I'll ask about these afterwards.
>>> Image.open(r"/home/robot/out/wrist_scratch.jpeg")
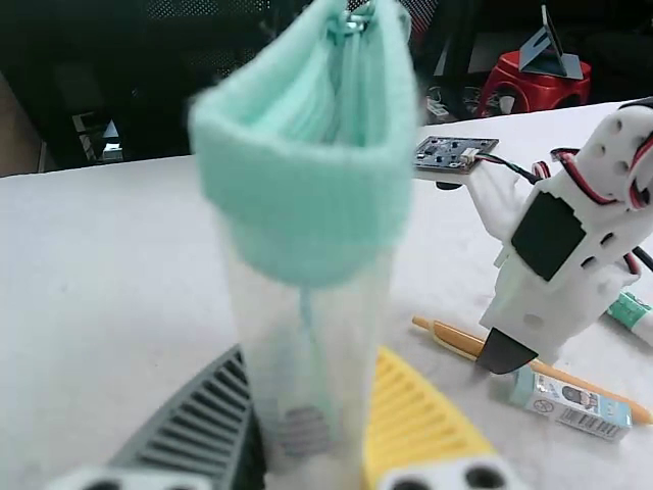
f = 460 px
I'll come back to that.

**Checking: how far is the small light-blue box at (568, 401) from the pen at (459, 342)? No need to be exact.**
About 7 cm

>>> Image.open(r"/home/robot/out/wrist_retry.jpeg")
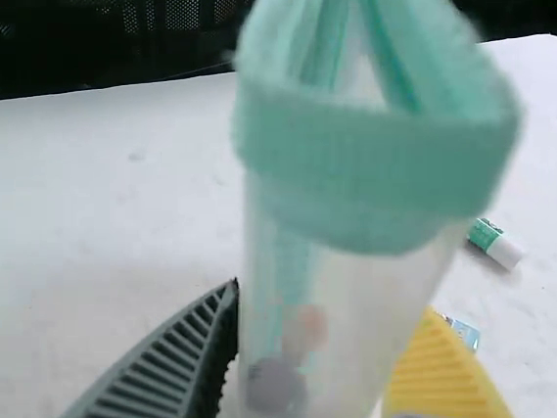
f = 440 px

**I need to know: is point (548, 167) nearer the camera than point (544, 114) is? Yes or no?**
Yes

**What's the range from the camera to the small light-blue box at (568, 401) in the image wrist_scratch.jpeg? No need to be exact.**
About 26 cm

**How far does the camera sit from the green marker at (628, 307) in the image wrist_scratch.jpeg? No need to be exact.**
About 30 cm

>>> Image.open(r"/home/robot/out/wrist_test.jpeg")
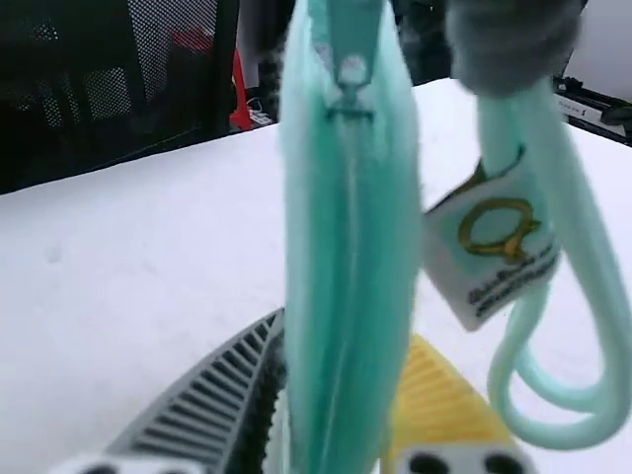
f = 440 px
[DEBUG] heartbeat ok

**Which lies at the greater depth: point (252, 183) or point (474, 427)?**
Point (252, 183)

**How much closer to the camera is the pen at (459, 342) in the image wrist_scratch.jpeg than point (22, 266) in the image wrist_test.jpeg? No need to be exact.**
6 cm

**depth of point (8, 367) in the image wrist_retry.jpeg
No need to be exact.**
About 24 cm

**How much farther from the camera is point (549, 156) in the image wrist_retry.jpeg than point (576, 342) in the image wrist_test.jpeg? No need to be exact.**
12 cm

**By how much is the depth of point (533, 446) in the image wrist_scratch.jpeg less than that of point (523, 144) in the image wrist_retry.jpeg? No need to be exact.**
19 cm

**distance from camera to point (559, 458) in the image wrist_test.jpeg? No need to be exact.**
About 24 cm

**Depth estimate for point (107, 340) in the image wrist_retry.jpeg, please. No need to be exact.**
About 25 cm

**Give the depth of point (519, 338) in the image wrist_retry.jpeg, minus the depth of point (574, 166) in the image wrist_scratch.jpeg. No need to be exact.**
9 cm

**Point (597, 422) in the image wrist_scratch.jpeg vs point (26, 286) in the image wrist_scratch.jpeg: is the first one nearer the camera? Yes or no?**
Yes

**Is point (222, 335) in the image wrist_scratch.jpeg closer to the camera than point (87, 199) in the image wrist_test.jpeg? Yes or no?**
Yes

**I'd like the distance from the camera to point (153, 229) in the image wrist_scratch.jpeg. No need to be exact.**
About 38 cm

